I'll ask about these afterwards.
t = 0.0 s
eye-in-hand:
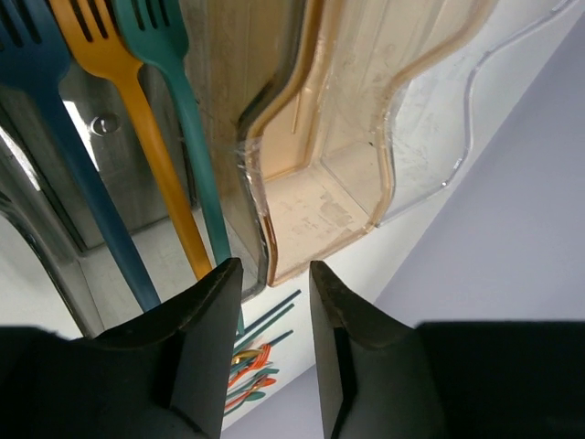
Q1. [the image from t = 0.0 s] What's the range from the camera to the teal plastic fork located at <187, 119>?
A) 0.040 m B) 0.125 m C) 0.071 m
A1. B) 0.125 m

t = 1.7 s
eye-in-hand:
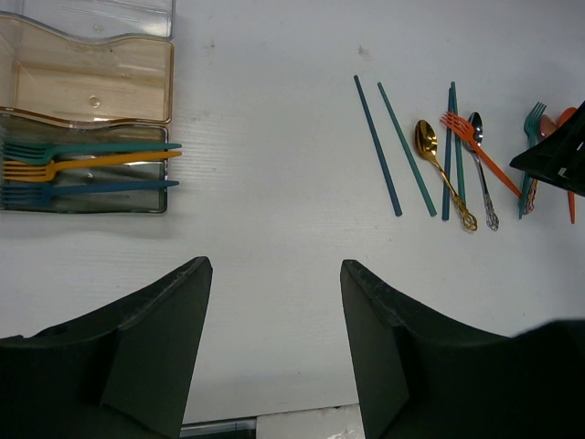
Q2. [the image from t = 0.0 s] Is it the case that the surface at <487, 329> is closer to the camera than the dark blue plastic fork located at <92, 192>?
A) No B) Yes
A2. B) Yes

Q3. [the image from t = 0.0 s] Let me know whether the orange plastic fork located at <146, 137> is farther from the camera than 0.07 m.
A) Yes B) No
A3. A) Yes

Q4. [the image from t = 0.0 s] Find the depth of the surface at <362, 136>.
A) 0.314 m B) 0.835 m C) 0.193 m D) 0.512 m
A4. C) 0.193 m

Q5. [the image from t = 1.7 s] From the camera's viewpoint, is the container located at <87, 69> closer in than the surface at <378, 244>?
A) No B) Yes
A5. B) Yes

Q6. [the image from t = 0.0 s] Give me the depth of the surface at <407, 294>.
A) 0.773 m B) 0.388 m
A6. A) 0.773 m

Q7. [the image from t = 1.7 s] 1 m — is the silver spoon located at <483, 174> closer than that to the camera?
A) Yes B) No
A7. A) Yes

